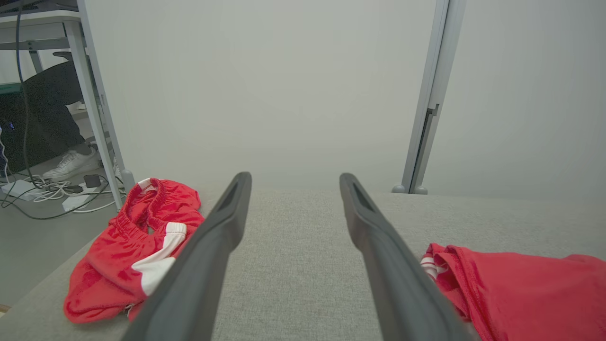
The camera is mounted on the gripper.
Q: Tell me the distance between the camera and pixel x=66, y=286. Reply in plain English.
A: I'd say 261 millimetres.
Q: Measure the straight-line distance from pixel x=225, y=109 to pixel x=466, y=87. Reply in plain English.
A: It comes to 699 millimetres.
Q: Need depth of pixel x=225, y=109 from the camera. Reply in plain English.
A: Somewhere near 718 millimetres.
Q: distance from camera to pixel x=108, y=103? Reply in plain English.
A: Its depth is about 749 millimetres.
Q: Compute the norm of the vector from pixel x=108, y=103 to pixel x=342, y=66. Reply in plain English.
A: ~769 millimetres
